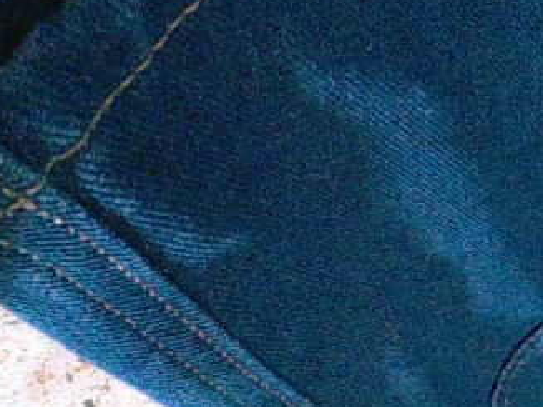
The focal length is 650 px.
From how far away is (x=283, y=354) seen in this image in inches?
5.33

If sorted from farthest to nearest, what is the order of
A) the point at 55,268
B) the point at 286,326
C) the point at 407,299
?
1. the point at 407,299
2. the point at 286,326
3. the point at 55,268

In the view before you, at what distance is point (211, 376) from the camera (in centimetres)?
11.8

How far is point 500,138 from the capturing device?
5.92 inches

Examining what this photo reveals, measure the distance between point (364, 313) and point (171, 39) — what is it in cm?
8.8

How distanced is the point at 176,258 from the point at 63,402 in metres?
0.041

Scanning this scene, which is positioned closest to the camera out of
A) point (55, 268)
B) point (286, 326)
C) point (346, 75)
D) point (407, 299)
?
point (55, 268)

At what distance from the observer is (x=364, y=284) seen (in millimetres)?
146

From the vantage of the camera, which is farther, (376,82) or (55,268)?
(376,82)

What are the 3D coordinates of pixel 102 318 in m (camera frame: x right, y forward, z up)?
(-0.025, 0.095, -0.017)

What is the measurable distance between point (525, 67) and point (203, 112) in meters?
0.083

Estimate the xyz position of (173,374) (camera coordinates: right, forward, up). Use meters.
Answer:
(-0.017, 0.111, -0.030)

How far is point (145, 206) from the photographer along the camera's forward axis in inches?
3.59

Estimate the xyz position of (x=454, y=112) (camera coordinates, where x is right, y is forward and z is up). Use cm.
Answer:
(3.8, 13.6, 1.9)

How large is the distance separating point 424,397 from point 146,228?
0.412 feet

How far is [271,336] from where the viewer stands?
0.426ft

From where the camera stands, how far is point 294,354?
139 millimetres

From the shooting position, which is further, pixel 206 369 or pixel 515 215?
pixel 515 215

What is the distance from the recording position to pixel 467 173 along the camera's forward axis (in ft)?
0.489

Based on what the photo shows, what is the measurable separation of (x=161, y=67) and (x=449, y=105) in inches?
2.73

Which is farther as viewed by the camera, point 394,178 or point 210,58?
point 394,178

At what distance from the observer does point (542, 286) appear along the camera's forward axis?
7.93 inches
